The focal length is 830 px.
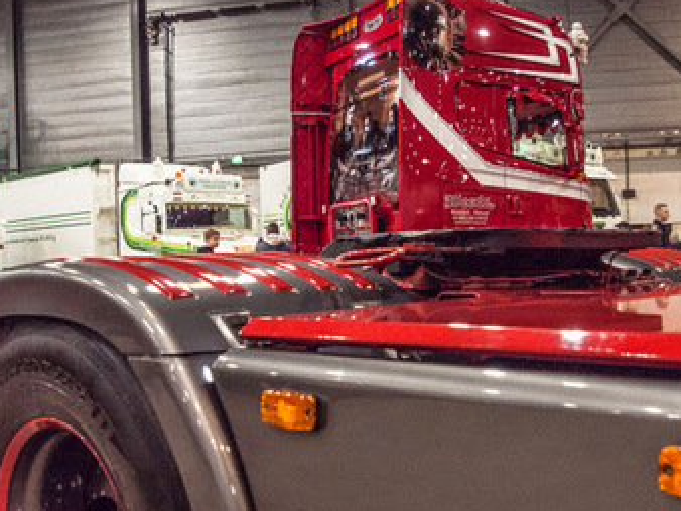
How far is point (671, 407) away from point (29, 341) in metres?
1.24

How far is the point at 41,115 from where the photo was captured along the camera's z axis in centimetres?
1748

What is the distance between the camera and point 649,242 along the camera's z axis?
8.44 ft

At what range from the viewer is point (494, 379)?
1.00 metres

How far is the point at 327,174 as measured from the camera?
6056mm

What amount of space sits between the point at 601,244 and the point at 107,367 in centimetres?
150

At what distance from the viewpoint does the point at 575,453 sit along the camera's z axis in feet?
2.96

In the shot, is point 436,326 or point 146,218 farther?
point 146,218

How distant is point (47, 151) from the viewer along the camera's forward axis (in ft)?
57.2

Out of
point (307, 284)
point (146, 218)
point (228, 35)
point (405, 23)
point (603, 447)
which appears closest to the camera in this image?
point (603, 447)

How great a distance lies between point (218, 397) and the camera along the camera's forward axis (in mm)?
1316

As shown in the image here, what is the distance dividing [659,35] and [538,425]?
50.4 ft

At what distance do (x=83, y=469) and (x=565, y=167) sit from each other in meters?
4.60

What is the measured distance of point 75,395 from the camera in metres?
1.53

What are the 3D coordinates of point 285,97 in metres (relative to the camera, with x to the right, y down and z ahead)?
(-1.07, -3.02, 16.41)

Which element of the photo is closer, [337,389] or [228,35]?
[337,389]

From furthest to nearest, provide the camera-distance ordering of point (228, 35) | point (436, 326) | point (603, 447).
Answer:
point (228, 35) > point (436, 326) > point (603, 447)

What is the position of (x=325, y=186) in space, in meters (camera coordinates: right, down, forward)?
(-0.11, -0.49, 6.11)

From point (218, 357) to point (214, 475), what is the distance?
0.66 ft

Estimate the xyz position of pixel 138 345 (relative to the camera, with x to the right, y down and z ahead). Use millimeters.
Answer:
(-342, 153, 1399)

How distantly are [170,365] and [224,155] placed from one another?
15.4 meters

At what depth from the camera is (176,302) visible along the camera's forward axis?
1.45 m
